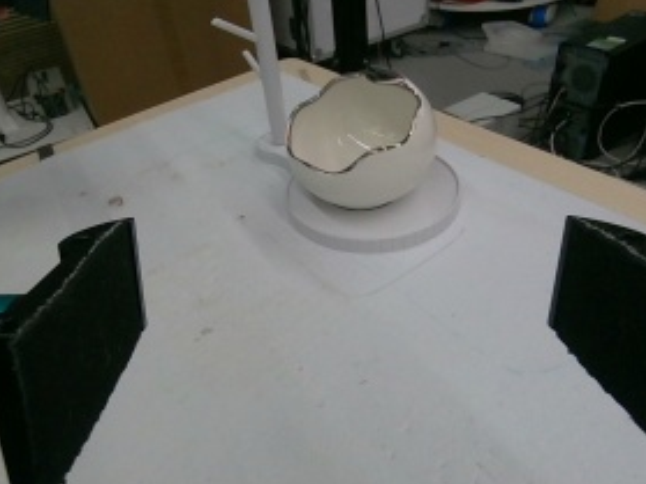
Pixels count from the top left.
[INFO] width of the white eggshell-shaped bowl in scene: 5.1in
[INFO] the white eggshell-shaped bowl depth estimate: 19.3in
